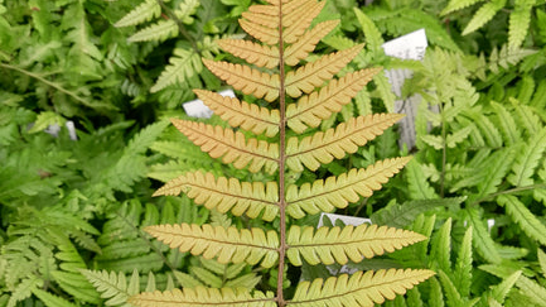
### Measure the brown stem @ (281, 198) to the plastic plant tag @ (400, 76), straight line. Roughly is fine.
23 cm

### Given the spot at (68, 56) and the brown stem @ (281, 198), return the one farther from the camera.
The spot at (68, 56)

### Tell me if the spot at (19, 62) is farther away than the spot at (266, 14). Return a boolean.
True

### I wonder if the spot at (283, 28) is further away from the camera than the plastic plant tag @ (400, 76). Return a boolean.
False

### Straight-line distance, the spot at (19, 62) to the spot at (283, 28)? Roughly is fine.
27 cm

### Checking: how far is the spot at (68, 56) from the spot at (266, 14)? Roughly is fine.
24 cm

